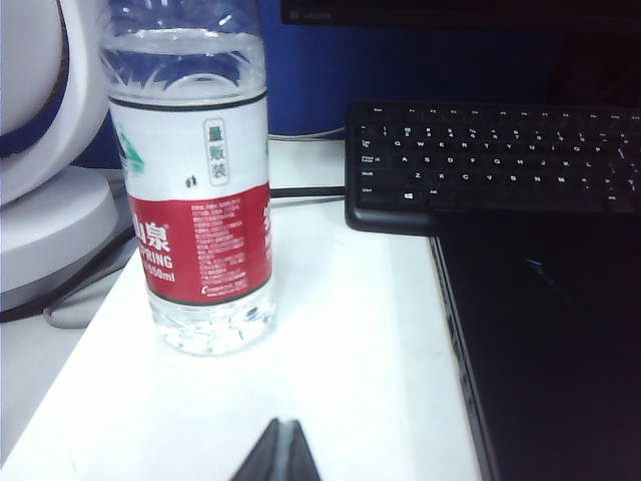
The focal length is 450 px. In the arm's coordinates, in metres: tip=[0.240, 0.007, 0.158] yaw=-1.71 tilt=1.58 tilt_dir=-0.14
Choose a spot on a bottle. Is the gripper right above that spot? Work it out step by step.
Bottle: pixel (183, 60)
Going straight down, the gripper lands: below the picture
Error right in the picture ≈ -0.042 m
Error up in the picture ≈ 0.106 m
Picture right, in the arm's axes = (cos(yaw), sin(yaw)) = (cos(-1.71), sin(-1.71)) = (-0.139, -0.990)
Picture up, in the arm's axes = (-sin(yaw), cos(yaw)) = (0.990, -0.139)
Move = error right × picture right + error up × picture up = -0.042 × (-0.139, -0.990) + 0.106 × (0.990, -0.139) = (0.111, 0.027) m
Goal = tip + move = (0.240, 0.007) + (0.111, 0.027) = (0.351, 0.034) m
Distance to move = √(0.111² + 0.027²) = 0.114 m
Lined up (within 0.02 m)? 0.114 ≥ 0.02, so no
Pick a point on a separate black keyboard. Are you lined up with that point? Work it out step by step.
Separate black keyboard: pixel (419, 159)
Going straight down, the gripper lands: below the picture
Error right in the picture ≈ 0.080 m
Error up in the picture ≈ 0.296 m
Picture right, in the arm's axes = (cos(yaw), sin(yaw)) = (cos(-1.71), sin(-1.71)) = (-0.139, -0.990)
Picture up, in the arm's axes = (-sin(yaw), cos(yaw)) = (0.990, -0.139)
Move = error right × picture right + error up × picture up = 0.080 × (-0.139, -0.990) + 0.296 × (0.990, -0.139) = (0.282, -0.120) m
Goal = tip + move = (0.240, 0.007) + (0.282, -0.120) = (0.522, -0.113) m
Distance to move = √(0.282² + (-0.120)²) = 0.306 m
Lined up (within 0.02 m)? 0.306 ≥ 0.02, so no
